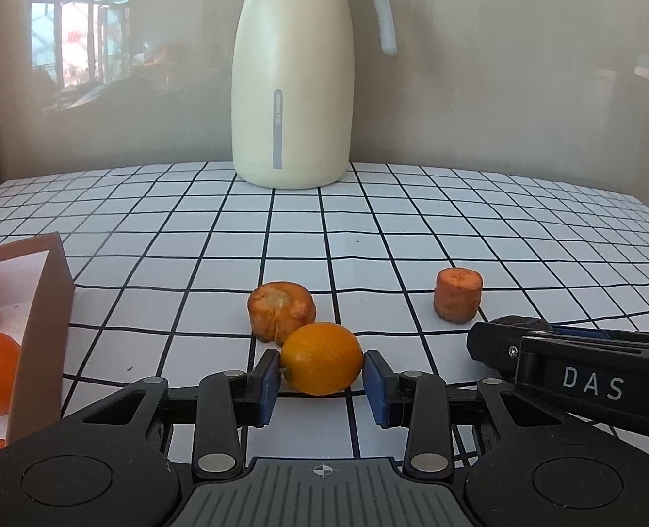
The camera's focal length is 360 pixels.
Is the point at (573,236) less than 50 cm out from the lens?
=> yes
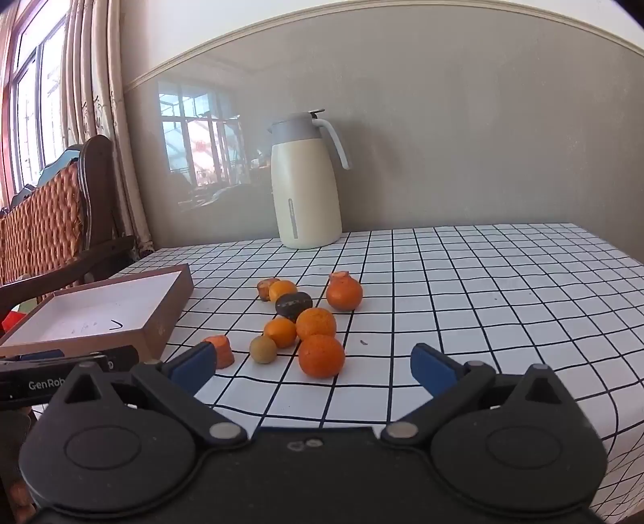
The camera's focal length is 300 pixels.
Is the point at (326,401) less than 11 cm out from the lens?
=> no
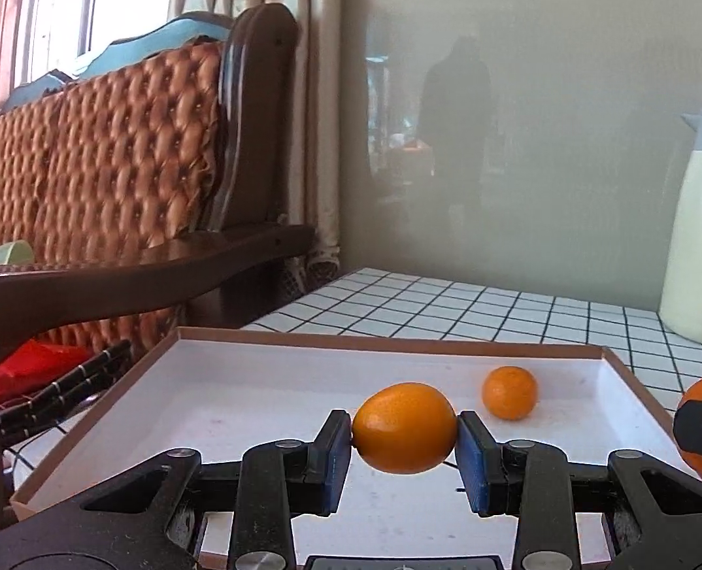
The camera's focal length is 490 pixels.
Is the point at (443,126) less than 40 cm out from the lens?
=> no
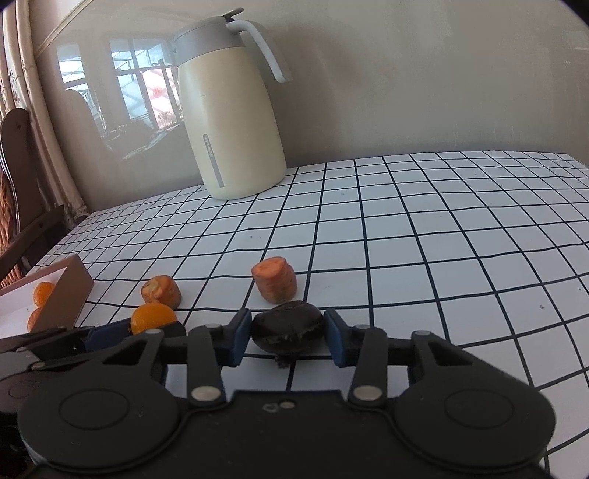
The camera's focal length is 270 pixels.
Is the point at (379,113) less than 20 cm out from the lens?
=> no
